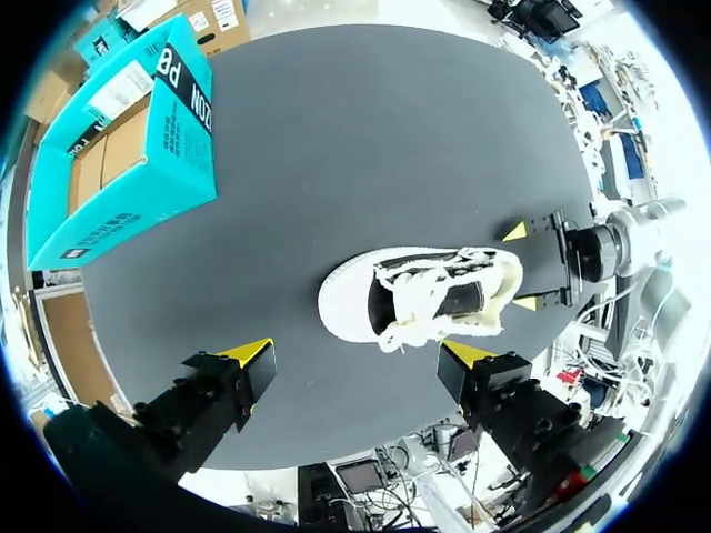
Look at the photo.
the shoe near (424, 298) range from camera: 20.3 centimeters
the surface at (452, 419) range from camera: 87.9 centimeters
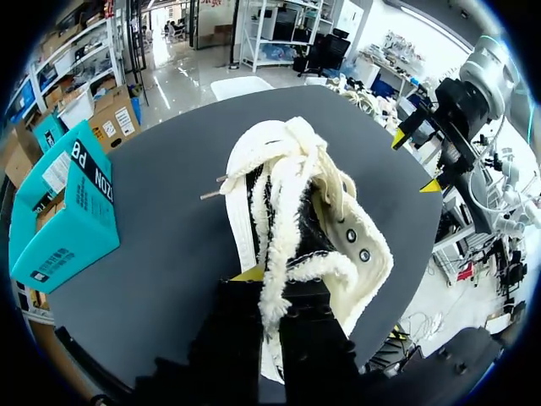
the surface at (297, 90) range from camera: 56.7 centimeters
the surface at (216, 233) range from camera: 26.6 centimeters
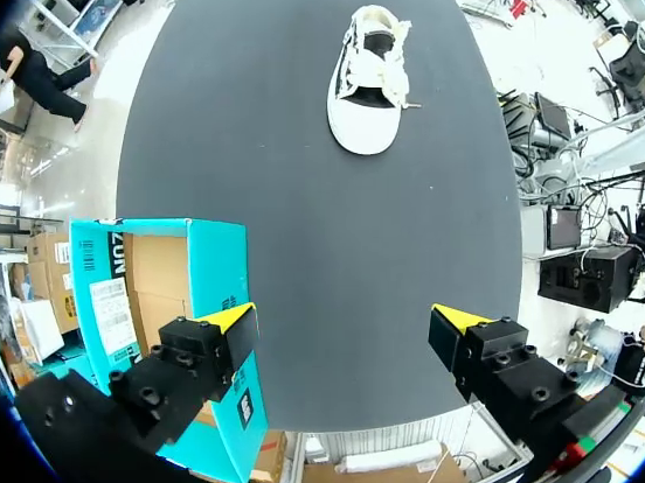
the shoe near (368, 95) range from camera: 25.6 centimeters
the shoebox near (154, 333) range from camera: 33.6 centimeters
